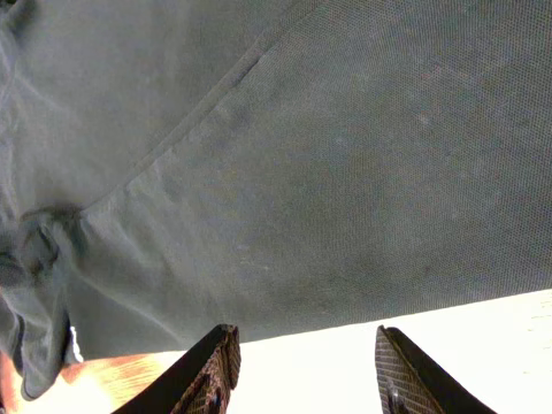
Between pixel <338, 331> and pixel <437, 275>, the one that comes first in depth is pixel <437, 275>.
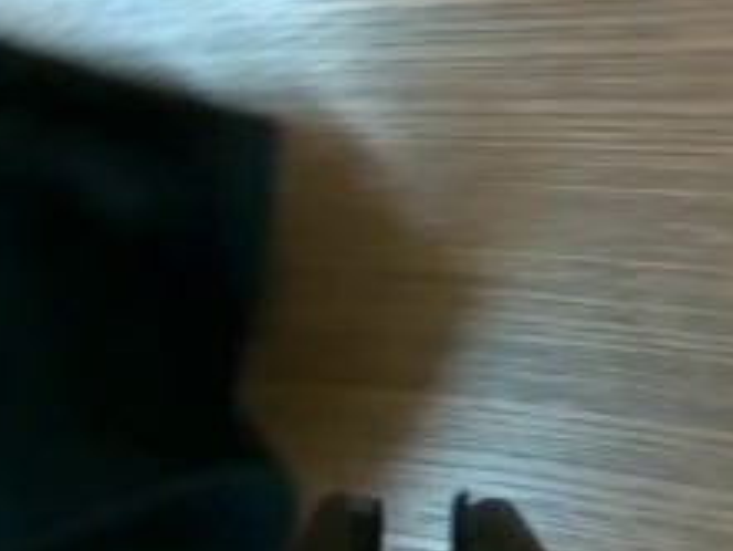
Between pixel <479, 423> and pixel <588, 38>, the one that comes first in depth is pixel <588, 38>.
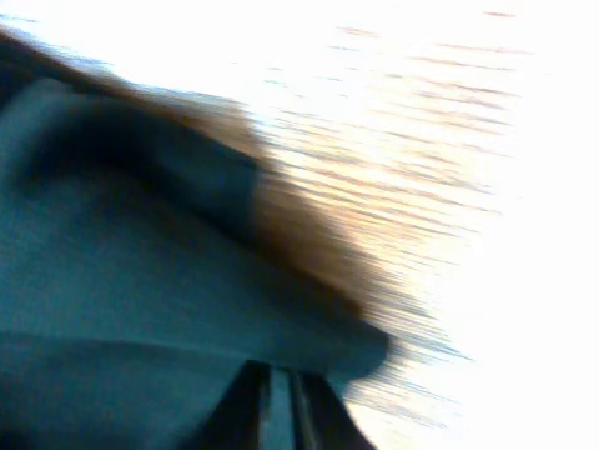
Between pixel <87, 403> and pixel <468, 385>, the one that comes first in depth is pixel <468, 385>.
